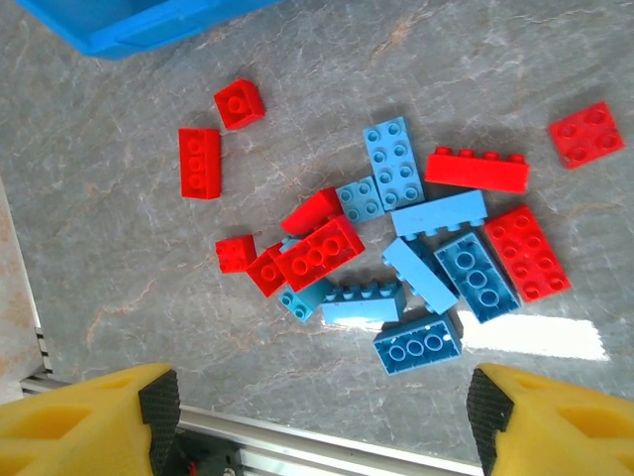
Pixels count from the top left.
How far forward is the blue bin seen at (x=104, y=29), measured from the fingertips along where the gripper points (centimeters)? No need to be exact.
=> 30 cm
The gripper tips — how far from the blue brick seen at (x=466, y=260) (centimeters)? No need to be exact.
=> 22 cm
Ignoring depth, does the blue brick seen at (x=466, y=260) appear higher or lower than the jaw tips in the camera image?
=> Higher
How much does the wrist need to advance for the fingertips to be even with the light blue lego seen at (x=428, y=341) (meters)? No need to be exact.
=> 0.17 m
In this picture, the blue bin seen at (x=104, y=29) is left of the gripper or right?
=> Left
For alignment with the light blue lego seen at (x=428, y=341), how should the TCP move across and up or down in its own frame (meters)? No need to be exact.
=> 0.08 m right, 0.14 m down
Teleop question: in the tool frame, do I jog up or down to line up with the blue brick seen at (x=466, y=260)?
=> Down
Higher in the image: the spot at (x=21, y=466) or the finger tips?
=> The finger tips
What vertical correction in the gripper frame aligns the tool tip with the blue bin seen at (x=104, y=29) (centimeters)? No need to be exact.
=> 9 cm up
